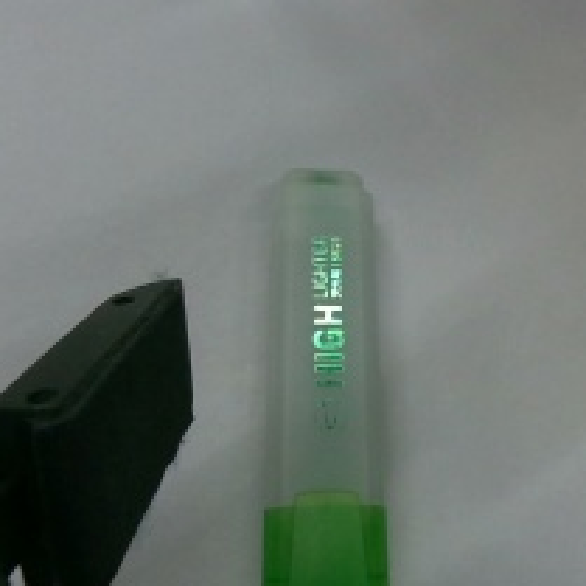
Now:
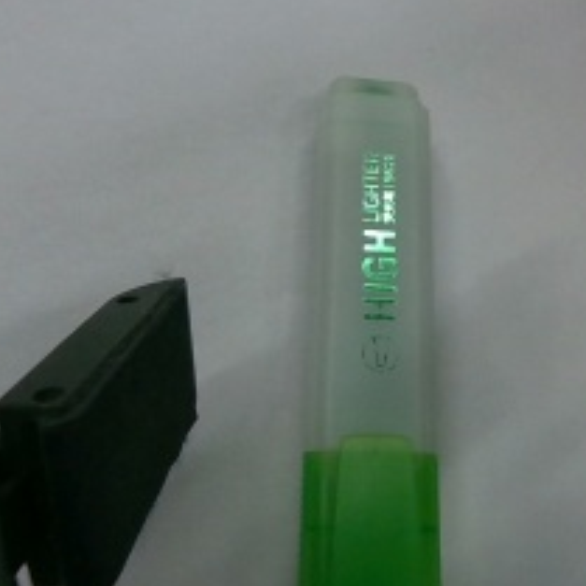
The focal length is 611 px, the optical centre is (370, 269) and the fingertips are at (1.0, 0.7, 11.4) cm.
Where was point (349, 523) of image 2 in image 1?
[303, 575]
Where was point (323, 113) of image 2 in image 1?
[279, 200]
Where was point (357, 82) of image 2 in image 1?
[308, 173]
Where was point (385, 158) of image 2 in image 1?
[332, 240]
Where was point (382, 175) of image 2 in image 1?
[330, 255]
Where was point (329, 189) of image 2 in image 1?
[284, 269]
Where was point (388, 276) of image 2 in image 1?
[335, 346]
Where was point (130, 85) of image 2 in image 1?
[106, 182]
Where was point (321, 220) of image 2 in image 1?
[277, 297]
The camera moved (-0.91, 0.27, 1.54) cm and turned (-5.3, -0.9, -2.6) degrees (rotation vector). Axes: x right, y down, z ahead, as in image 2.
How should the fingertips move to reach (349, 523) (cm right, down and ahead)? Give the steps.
In image 1: (303, 575)
Lens distortion: small
Corrected for the turn = (303, 575) rotated by (5.3, 0.9, 2.6) degrees = (303, 504)
Shift in x = 303 - 349 = -46 px
Pixels from centre = 303 - 370 = -67 px
Depth = (focal length · move right - pixels from centre · move ahead) / shift = (611 · (-0.91) - (-67) · 1.54) / (-46) = (-556.01 - (-103.18)) / (-46) = -452.83 / (-46) = 9.8 cm
Right of the camera = (x - centre x) · depth / focal length = (349 - 370) · 9.8 / 611 = -0.3 cm
Down from the camera = (y - centre y) · depth / focal length = (523 - 269) · 9.8 / 611 = 4.1 cm
From the fingertips = (right, down, depth) - fingertips = (-0.3, 4.1, 9.8) - (1.0, 0.7, 11.4) = (-1.3, 3.4, -1.6) cm
If I closed now, would that point be between the fingertips? no
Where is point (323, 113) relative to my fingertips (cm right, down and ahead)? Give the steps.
In image 1: (279, 200)
Lens distortion: small
Corrected for the turn = (279, 200) rotated by (5.3, 0.9, 2.6) degrees = (292, 138)
Shift in x = 292 - 323 = -31 px
Pixels from centre = 292 - 370 = -78 px
Depth = (focal length · move right - pixels from centre · move ahead) / shift = (611 · (-0.91) - (-78) · 1.54) / (-31) = (-556.01 - (-120.12)) / (-31) = -435.89 / (-31) = 14.1 cm
Right of the camera = (x - centre x) · depth / focal length = (323 - 370) · 14.1 / 611 = -1.1 cm
Down from the camera = (y - centre y) · depth / focal length = (113 - 269) · 14.1 / 611 = -3.6 cm
From the fingertips = (right, down, depth) - fingertips = (-1.1, -3.6, 14.1) - (1.0, 0.7, 11.4) = (-2.1, -4.3, 2.7) cm
If I closed now, would that point be between the fingertips? no
